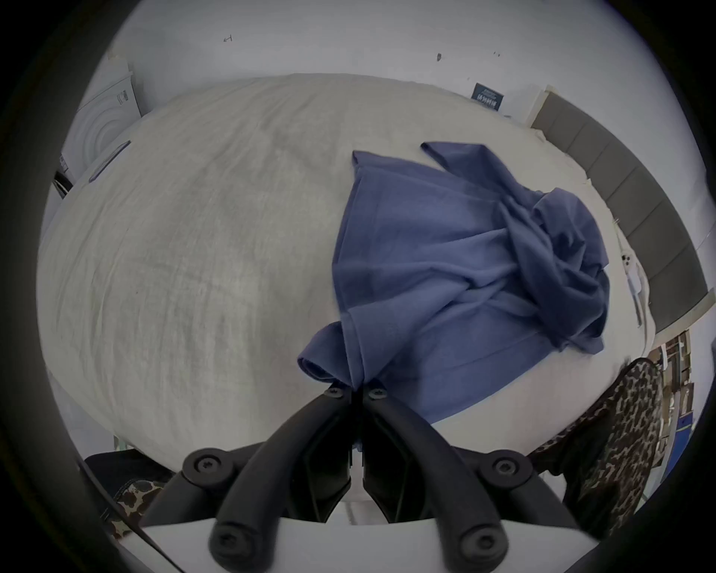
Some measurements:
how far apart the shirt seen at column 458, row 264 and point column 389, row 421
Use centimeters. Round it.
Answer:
14cm
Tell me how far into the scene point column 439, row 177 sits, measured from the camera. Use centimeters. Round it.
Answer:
21cm
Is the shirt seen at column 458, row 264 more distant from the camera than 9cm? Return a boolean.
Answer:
True
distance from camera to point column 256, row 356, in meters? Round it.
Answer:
0.12m
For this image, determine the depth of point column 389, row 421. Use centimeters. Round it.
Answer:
7cm
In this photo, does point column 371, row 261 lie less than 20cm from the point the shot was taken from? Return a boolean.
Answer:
True
